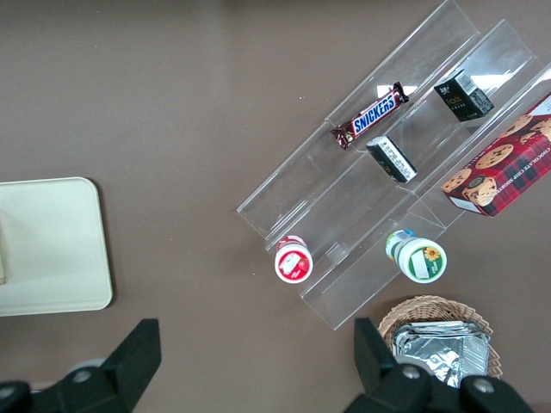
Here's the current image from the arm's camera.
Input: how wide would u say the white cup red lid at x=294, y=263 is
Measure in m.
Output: 0.048 meters.
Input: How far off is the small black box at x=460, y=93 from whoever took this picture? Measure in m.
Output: 0.452 meters.
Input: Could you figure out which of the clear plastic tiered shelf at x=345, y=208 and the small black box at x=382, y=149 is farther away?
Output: The clear plastic tiered shelf.
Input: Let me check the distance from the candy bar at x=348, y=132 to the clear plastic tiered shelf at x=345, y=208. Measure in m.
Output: 0.154 meters.
